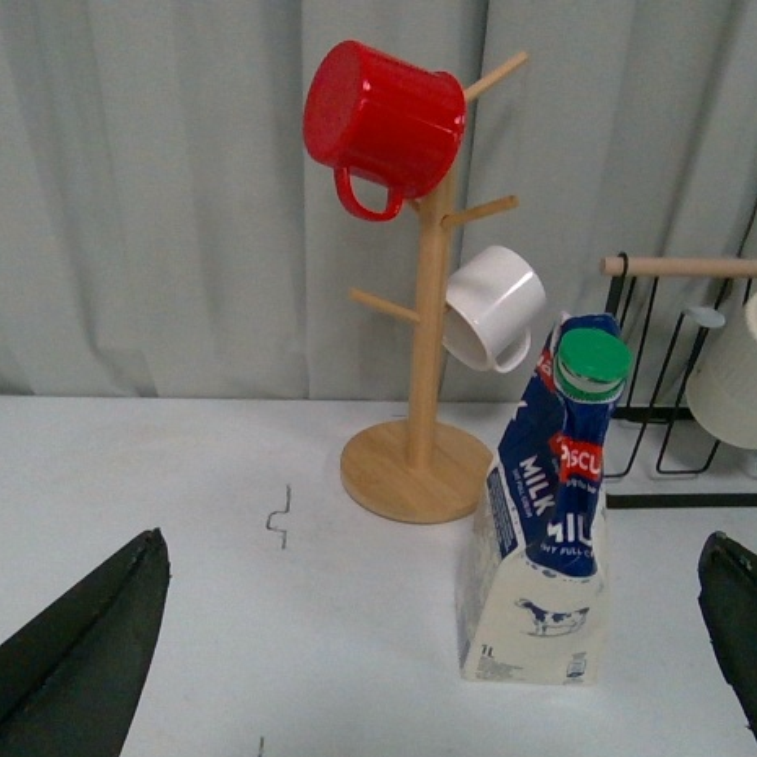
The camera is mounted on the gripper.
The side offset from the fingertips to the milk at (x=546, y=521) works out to seventy-four millimetres to the right.
